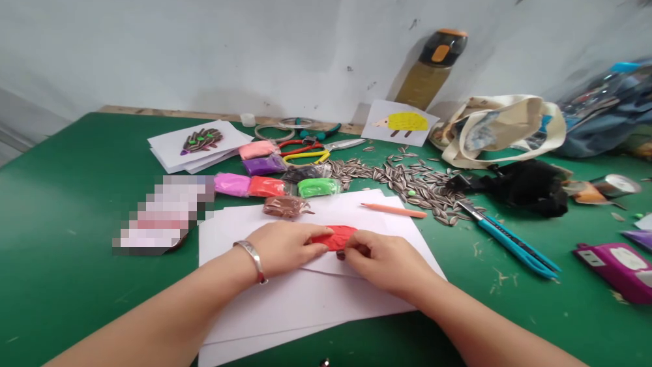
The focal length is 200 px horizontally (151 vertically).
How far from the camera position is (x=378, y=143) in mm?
482

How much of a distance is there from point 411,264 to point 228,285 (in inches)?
6.95

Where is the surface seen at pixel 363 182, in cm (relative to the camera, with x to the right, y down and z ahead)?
(7.2, 0.0, 38.7)

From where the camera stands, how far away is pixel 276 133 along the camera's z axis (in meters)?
0.487

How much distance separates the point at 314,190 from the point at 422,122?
33.4cm

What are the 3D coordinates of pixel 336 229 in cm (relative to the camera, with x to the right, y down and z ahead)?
(1.7, 9.2, 30.2)

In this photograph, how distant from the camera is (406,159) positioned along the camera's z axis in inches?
17.85

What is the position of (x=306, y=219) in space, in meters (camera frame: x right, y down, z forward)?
(-0.031, 0.075, 0.309)

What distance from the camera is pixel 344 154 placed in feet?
1.452

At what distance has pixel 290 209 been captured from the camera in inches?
11.81

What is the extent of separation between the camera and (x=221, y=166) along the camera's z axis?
0.379 m

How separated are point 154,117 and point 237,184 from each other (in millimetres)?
369

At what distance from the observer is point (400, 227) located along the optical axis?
1.040 feet

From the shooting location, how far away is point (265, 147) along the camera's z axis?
16.08 inches

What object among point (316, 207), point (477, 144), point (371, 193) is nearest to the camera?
point (316, 207)

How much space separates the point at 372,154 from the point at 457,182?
0.588ft

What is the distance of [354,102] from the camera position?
0.504 metres

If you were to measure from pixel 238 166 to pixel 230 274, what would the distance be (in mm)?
267

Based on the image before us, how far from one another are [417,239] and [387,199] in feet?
0.318

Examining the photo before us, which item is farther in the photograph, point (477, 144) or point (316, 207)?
point (477, 144)

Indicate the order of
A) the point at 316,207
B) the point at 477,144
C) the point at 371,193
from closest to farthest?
the point at 316,207
the point at 371,193
the point at 477,144
